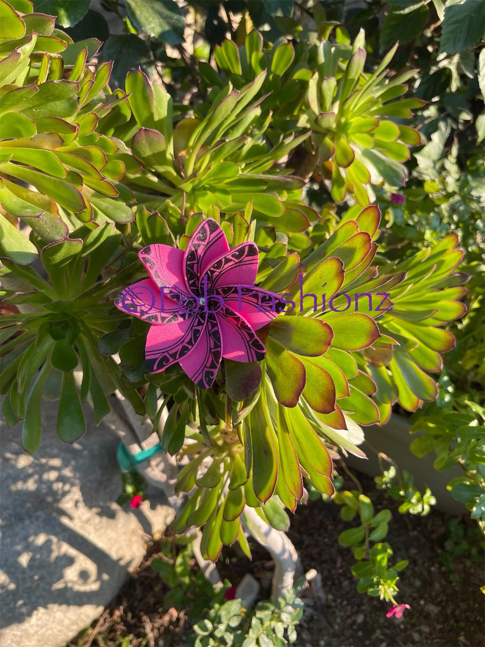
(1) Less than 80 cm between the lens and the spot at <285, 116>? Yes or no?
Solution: yes
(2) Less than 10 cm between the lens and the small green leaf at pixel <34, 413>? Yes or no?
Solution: no
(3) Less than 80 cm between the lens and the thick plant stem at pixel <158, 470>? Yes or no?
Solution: yes
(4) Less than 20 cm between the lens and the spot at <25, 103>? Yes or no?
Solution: no
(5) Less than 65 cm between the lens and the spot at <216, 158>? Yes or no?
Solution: yes
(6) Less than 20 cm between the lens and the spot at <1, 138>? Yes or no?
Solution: no
